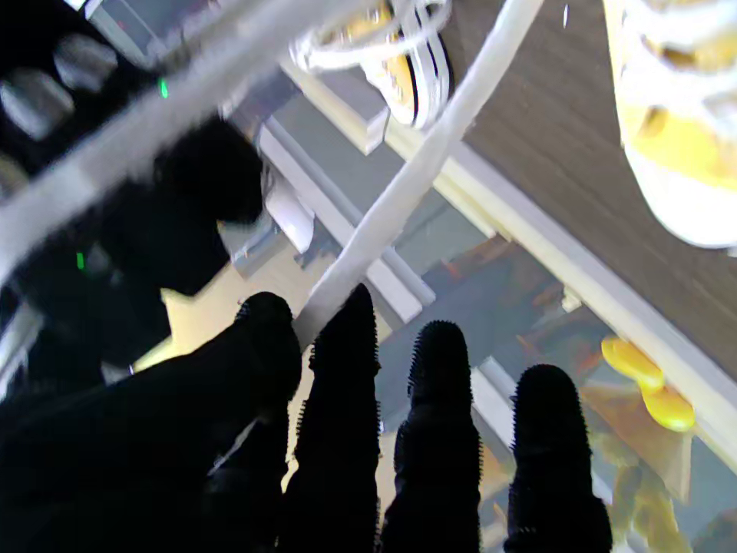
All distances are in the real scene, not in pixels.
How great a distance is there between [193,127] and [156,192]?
1.7cm

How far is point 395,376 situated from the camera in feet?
1.48

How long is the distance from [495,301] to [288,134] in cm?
37.0

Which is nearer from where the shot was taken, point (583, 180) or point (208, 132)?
point (208, 132)

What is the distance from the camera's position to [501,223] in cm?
45.6

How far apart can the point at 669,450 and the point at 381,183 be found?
15.11 inches

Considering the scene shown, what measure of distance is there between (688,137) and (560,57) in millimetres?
148

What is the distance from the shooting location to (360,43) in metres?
0.30

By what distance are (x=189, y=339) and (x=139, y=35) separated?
0.66m

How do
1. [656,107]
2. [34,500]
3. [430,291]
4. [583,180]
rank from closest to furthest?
[34,500]
[656,107]
[583,180]
[430,291]

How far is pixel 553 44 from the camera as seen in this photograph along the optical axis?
0.810ft

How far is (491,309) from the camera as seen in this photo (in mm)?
438

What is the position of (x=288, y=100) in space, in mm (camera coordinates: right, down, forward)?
(-119, -257, 619)

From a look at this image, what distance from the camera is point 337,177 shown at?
0.55 m

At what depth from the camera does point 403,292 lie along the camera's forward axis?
18.75 inches

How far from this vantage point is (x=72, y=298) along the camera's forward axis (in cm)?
8.4

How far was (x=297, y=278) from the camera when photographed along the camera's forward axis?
526 millimetres

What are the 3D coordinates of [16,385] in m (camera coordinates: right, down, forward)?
(-0.076, 0.023, 0.083)

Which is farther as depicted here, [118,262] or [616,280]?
[616,280]

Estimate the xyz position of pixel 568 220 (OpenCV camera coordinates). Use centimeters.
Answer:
(17.4, -4.9, 38.5)

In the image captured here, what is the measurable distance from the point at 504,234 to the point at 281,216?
0.28 m

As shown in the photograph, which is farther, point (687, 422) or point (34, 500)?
point (687, 422)

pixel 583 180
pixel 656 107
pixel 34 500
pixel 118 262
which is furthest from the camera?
pixel 583 180
